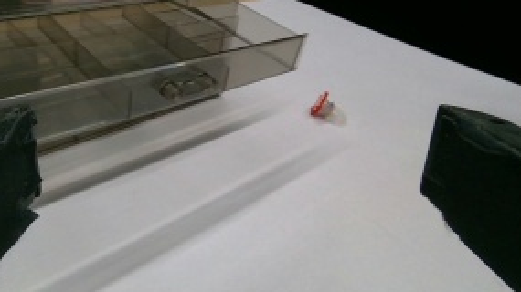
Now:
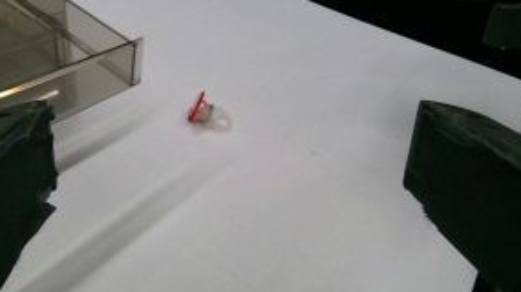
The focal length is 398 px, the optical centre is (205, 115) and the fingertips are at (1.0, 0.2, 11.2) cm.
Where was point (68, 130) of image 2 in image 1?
[212, 112]
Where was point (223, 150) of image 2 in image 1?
[342, 138]
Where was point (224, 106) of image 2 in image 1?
[341, 107]
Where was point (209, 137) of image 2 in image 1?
[329, 128]
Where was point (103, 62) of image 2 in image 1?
[266, 51]
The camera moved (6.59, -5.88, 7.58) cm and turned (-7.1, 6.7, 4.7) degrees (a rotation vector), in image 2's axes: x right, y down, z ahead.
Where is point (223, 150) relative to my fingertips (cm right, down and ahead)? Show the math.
In image 1: (342, 138)
Lens distortion: small
With the camera's turn undone = (342, 138) rotated by (7.1, -6.7, -4.7) degrees = (291, 80)
Parallax in y = 80 − 150 = -70 px
Pixels from centre = 80 − 115 = -35 px
Depth = (focal length × move down − pixels from centre × move ahead) ÷ parallax = (398 × (-5.88) − (-35) × 7.58) ÷ (-70) = (-2340.24 − (-265.3)) ÷ (-70) = -2074.94 ÷ (-70) = 29.6 cm
Right of the camera = (x − centre x) × depth ÷ focal length = (223 − 205) × 29.6 ÷ 398 = 1.3 cm
Down from the camera = (y − centre y) × depth ÷ focal length = (150 − 115) × 29.6 ÷ 398 = 2.6 cm
Offset = (right, down, depth) − fingertips = (1.3, 2.6, 29.6) − (1.0, 0.2, 11.2) = (0.3, 2.4, 18.4) cm
Is that point where the fingertips would close? no
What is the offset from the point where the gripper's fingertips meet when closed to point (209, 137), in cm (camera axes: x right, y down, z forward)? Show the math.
In image 1: (329, 128)
Lens distortion: small
With the camera's turn undone = (329, 128) rotated by (7.1, -6.7, -4.7) degrees = (279, 71)
Parallax in x = 279 − 209 = 70 px
Pixels from centre = 279 − 205 = 74 px
Depth = (focal length × move right − pixels from centre × move ahead) ÷ parallax = (398 × 6.59 − 74 × 7.58) ÷ 70 = (2622.82 − 560.92) ÷ 70 = 2061.9 ÷ 70 = 29.5 cm
Right of the camera = (x − centre x) × depth ÷ focal length = (209 − 205) × 29.5 ÷ 398 = 0.3 cm
Down from the camera = (y − centre y) × depth ÷ focal length = (137 − 115) × 29.5 ÷ 398 = 1.6 cm
Offset = (right, down, depth) − fingertips = (0.3, 1.6, 29.5) − (1.0, 0.2, 11.2) = (-0.7, 1.4, 18.3) cm
Is that point where the fingertips would close? no
